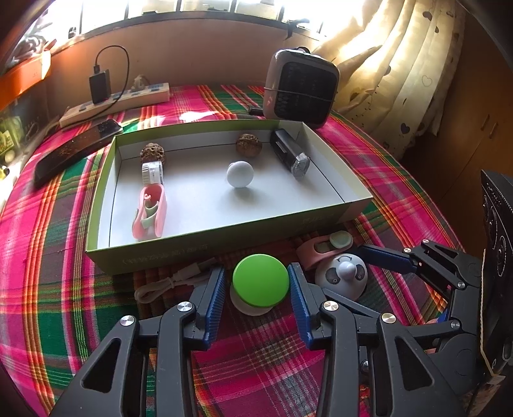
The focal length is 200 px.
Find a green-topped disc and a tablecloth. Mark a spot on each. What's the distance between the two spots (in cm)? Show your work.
Green-topped disc: pixel (260, 284), depth ≈ 10.6 cm
Tablecloth: pixel (256, 359), depth ≈ 10.3 cm
Offset in the image plane ≈ 5.4 cm
Depth offset = 10.6 - 10.3 = 0.3 cm
Straight-line distance = √(offset in the image plane² + depth offset²) = √(5.4² + 0.3²) = 5.4 cm
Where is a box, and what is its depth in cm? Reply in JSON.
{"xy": [205, 242], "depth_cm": 12.1}
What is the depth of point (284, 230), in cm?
14.8
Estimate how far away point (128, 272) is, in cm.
11.7
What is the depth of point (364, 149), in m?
0.33
